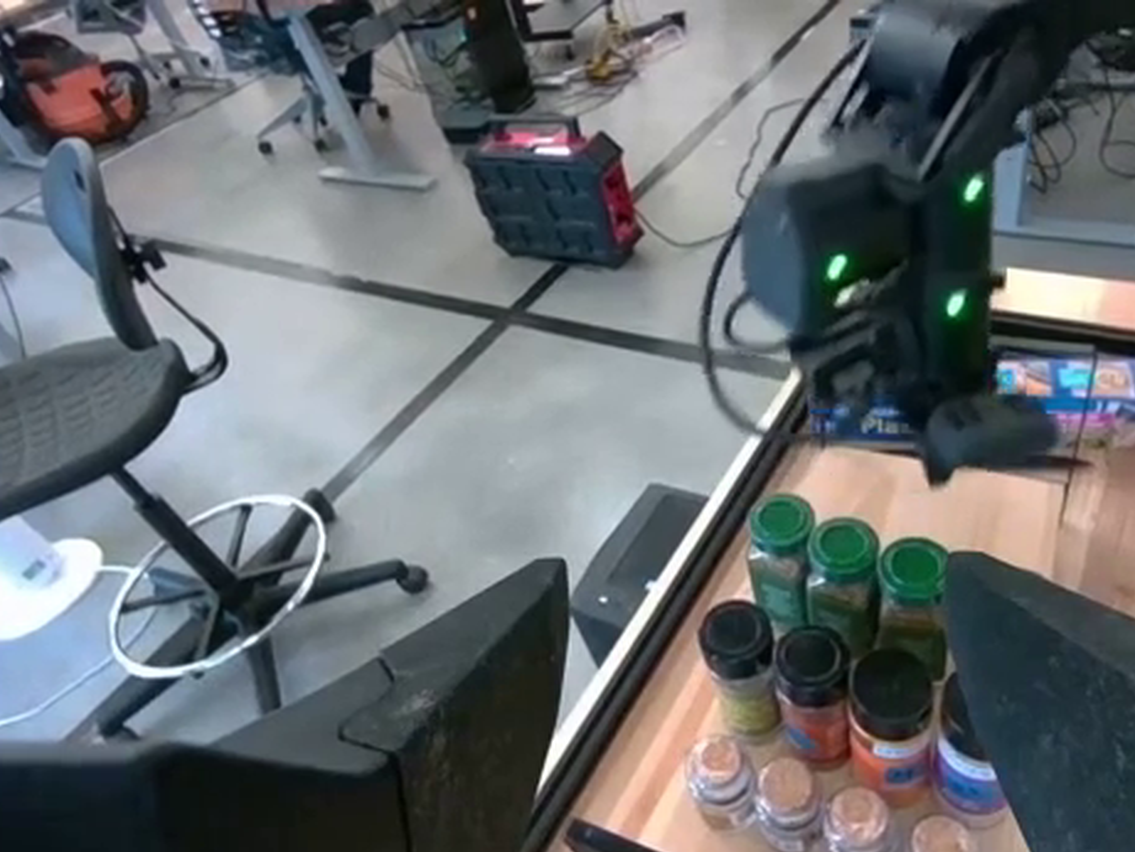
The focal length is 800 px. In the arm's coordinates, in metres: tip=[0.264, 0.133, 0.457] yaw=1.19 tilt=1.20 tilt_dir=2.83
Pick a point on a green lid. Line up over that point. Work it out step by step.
Green lid: pixel (845, 542)
Where the gripper would land: below the image
Error right in the image ≈ 0.037 m
Error up in the image ≈ 0.264 m
Image right, in the arm's axes = (cos(yaw), sin(yaw)) = (cos(1.19), sin(1.19)) = (0.372, 0.928)
Image up, in the arm's axes = (-sin(yaw), cos(yaw)) = (-0.928, 0.372)
Move = error right × image right + error up × image up = 0.037 × (0.372, 0.928) + 0.264 × (-0.928, 0.372) = (-0.231, 0.133) m
New position = tip + move = (0.264, 0.133) + (-0.231, 0.133) = (0.033, 0.266) m
Length of the move = √((-0.231)² + 0.133²) = 0.267 m
Lined up already (within 0.02 m)? 0.267 ≥ 0.02, so no
